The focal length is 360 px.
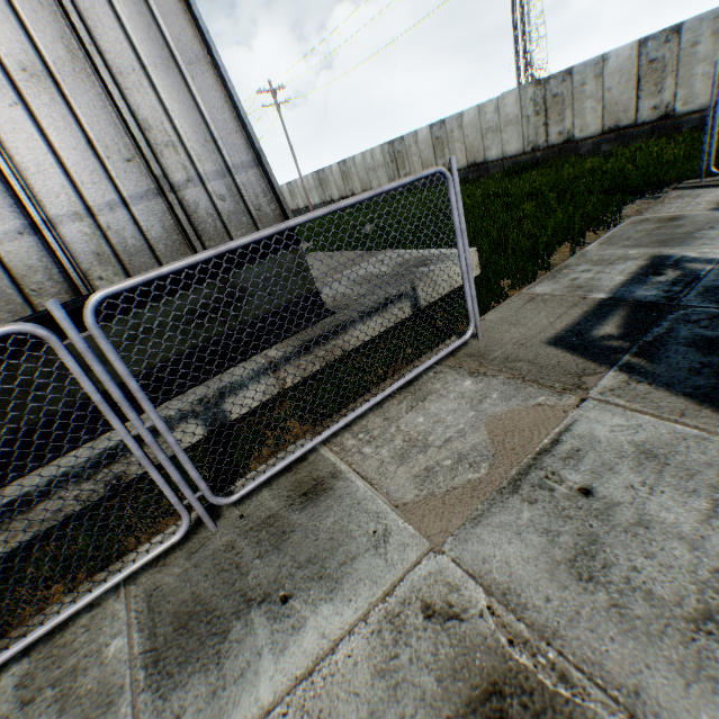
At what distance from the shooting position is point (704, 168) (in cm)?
856

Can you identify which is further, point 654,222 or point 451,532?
point 654,222

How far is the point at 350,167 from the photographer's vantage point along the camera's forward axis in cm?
3005

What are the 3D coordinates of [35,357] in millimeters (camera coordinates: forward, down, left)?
(4175, -27, 3761)

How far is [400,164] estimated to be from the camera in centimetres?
2574

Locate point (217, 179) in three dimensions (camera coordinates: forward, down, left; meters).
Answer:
(5.02, -2.51, 1.98)

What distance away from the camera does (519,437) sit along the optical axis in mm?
3140

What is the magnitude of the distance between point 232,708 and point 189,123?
6054 millimetres

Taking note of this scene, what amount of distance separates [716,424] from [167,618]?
4293 millimetres

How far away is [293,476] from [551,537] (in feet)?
7.38

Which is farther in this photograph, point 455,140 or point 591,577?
point 455,140

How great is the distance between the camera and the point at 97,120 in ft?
14.3

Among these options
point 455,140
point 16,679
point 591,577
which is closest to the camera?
point 591,577

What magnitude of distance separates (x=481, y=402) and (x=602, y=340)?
1627 mm

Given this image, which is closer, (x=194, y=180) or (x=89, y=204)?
(x=89, y=204)

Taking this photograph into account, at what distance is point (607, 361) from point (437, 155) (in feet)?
76.8

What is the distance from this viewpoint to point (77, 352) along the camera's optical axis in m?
4.39

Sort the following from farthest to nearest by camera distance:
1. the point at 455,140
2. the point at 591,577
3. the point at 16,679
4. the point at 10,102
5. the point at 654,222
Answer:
1. the point at 455,140
2. the point at 654,222
3. the point at 10,102
4. the point at 16,679
5. the point at 591,577

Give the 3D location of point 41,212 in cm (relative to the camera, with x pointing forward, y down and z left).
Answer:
(411, -169, 364)

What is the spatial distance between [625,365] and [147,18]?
6949 millimetres

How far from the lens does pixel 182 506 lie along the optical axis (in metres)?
2.99

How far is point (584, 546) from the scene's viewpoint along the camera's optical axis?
7.30 feet

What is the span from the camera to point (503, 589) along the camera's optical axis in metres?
2.15
